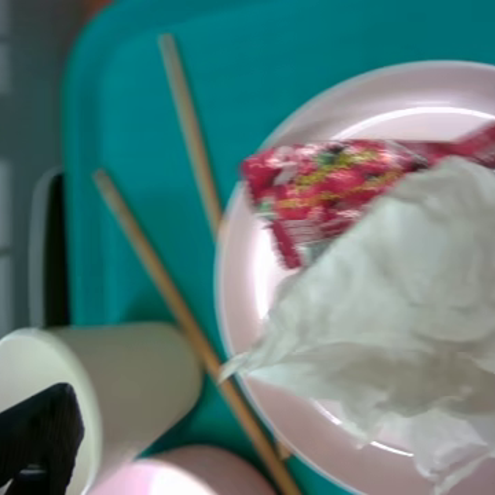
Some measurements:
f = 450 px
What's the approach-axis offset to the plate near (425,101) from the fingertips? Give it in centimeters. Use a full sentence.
In the pointing direction, the distance still to close between the jaws and the plate near (425,101) is 12 centimeters.
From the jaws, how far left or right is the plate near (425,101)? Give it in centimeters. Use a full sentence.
The left-right offset of the plate near (425,101) with respect to the end effector is 6 centimeters right.
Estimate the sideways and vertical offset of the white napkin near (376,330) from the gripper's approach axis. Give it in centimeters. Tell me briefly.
You'd move 3 centimeters right and 3 centimeters down.
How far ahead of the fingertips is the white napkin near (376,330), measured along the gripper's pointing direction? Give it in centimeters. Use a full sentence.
Counting only the direction the gripper points, the white napkin near (376,330) is ahead of the jaw tips by 7 centimeters.
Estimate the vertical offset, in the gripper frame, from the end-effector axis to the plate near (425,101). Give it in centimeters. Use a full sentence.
In the tool frame, the up-or-down offset from the tool line to the plate near (425,101) is 5 centimeters up.
